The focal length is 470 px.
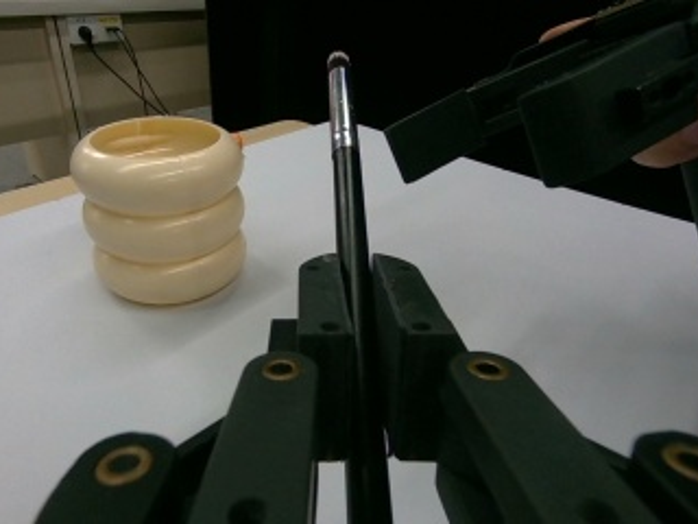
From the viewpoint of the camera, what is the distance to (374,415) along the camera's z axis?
80 mm

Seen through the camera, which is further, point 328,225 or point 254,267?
point 328,225

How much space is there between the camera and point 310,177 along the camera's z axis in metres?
0.499

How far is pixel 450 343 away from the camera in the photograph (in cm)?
7.3

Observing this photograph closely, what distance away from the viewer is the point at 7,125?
1358mm

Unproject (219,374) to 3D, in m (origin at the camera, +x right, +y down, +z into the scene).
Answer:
(-0.072, 0.062, 0.256)

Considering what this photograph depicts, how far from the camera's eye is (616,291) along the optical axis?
1.202 feet

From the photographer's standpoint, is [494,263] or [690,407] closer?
[690,407]

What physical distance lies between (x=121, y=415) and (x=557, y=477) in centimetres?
22.8

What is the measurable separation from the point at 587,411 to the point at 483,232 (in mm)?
198

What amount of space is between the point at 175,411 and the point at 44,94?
155.5 cm

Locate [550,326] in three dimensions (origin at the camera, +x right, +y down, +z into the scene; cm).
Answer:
(13.3, 4.3, 32.3)

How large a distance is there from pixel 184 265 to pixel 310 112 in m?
1.050

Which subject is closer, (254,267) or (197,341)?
(197,341)

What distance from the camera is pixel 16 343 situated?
0.258 meters

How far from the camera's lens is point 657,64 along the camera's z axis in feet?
0.381

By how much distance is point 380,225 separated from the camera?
1.378 ft

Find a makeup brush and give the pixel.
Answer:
(345, 164)
